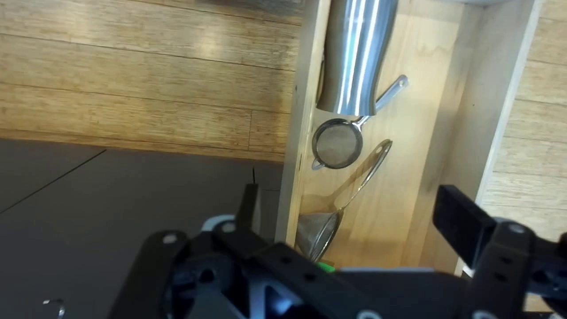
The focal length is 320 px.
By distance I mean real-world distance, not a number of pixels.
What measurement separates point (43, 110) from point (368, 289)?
1.180m

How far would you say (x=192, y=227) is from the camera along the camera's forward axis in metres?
0.564

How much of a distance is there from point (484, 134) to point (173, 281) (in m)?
0.461

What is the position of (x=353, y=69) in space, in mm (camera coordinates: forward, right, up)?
(388, 81, 109)

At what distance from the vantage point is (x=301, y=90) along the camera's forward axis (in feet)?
1.328

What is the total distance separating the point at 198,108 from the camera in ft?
3.379

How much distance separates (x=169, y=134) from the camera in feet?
3.413

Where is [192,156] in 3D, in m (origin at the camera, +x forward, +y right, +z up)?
(0.997, -0.288, 0.015)

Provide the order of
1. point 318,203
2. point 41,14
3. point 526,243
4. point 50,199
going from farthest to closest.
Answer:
point 41,14, point 50,199, point 318,203, point 526,243

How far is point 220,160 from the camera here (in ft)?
3.244

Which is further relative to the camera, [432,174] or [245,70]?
[245,70]

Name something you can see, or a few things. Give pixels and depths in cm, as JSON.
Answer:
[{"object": "drawer", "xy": [416, 146], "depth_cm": 50.5}]

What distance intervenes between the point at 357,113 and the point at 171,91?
761mm

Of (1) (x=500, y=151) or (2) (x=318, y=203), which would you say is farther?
(1) (x=500, y=151)

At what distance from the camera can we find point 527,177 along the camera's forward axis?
4.101 feet

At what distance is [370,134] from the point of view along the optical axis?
49.0 centimetres

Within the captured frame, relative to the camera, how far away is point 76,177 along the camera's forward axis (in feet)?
2.373

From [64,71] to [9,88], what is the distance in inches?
6.44
